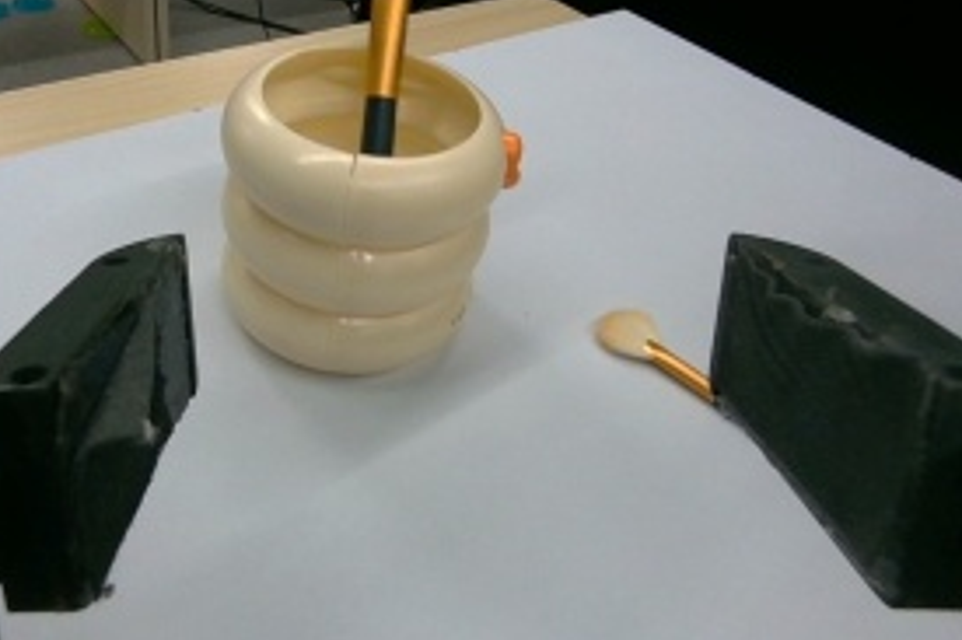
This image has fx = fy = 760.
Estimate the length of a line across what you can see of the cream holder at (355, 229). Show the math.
Real size ≈ 9.5 cm
Opposite edges: (222, 211), (487, 211)
Size in pixels = 487 - 222 = 265 px
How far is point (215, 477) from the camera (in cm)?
25.6
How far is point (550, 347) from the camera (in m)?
0.325
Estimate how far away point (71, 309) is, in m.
0.078
